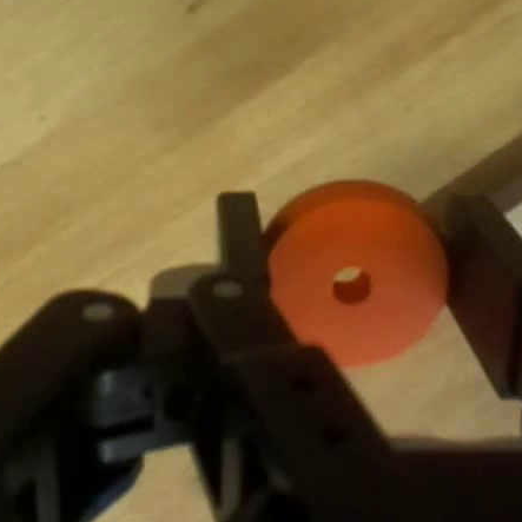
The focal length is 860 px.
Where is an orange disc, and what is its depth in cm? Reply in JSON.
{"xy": [357, 250], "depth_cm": 15.9}
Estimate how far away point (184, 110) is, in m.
0.215
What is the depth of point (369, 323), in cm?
16.2
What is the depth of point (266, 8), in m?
0.208
